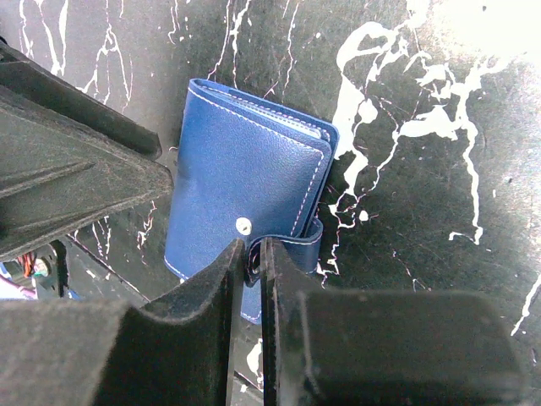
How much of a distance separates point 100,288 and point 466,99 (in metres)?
0.308

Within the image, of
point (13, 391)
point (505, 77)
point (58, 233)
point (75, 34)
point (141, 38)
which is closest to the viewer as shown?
point (13, 391)

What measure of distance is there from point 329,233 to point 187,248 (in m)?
0.078

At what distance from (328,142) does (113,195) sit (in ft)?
0.305

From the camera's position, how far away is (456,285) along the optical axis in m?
0.132

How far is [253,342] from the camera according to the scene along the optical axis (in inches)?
8.11

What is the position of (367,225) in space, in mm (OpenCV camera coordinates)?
(41, 8, 143)

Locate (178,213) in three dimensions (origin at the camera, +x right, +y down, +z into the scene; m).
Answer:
(-0.049, 0.004, 0.176)

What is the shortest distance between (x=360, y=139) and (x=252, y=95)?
0.053 meters

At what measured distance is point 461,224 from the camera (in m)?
0.124

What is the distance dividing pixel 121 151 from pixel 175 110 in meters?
0.054

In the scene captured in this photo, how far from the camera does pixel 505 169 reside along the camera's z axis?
0.366 feet

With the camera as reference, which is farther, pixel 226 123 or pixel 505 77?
pixel 226 123

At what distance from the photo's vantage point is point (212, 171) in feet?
0.510

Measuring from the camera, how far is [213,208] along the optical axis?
0.162m

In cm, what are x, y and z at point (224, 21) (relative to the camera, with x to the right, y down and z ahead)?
(-2.1, -8.3, 14.9)

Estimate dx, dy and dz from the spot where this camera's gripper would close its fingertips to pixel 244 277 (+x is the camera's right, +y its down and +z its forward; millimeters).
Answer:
(-4, 15, 1)

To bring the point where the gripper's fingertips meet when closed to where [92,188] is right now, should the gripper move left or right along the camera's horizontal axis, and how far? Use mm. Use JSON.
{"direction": "left", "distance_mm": 65}

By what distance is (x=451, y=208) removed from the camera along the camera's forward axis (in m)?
0.124

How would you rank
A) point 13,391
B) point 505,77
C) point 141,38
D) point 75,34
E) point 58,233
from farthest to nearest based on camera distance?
point 75,34, point 141,38, point 58,233, point 505,77, point 13,391

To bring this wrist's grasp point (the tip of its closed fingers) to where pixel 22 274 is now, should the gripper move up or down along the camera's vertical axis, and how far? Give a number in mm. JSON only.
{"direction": "down", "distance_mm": 60}

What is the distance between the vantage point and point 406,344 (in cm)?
3.1

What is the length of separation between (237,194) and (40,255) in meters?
0.277

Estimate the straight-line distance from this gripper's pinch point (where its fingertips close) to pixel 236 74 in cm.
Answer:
7.8

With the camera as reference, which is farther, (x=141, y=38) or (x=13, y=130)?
(x=141, y=38)

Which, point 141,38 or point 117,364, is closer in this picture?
point 117,364

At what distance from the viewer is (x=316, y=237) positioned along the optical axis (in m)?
0.145
